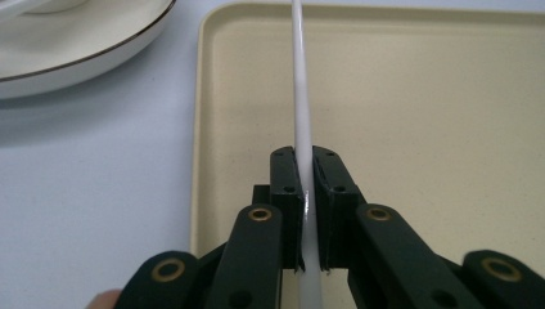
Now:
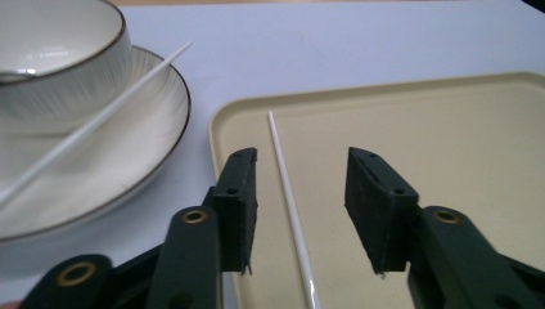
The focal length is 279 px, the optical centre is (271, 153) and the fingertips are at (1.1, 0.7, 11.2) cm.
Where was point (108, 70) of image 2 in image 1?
out of view
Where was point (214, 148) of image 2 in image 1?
[201, 55]
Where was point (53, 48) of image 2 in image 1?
out of view
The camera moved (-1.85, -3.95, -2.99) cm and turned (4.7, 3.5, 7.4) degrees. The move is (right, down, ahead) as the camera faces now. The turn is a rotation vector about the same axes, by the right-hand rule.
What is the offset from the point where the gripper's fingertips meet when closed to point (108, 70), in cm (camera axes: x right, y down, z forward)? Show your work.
In image 1: out of view, so can't triangulate
Depth by eye ≈ 16.8 cm
Right of the camera = (x - centre x) * depth / focal length = (108 - 271) * 16.8 / 279 = -9.8 cm
Down from the camera = (y - centre y) * depth / focal length = (70 - 153) * 16.8 / 279 = -5.0 cm
Offset = (right, down, depth) - fingertips = (-9.8, -5.0, 16.8) - (1.1, 0.7, 11.2) = (-10.9, -5.7, 5.6) cm
Between the fingers? no
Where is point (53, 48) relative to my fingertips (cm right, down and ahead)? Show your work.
In image 1: out of view, so can't triangulate
Depth by eye ≈ 20.8 cm
Right of the camera ≈ -16.4 cm
Down from the camera ≈ -8.0 cm
Offset = (right, down, depth) - fingertips = (-16.4, -8.0, 20.8) - (1.1, 0.7, 11.2) = (-17.5, -8.7, 9.6) cm
Between the fingers? no
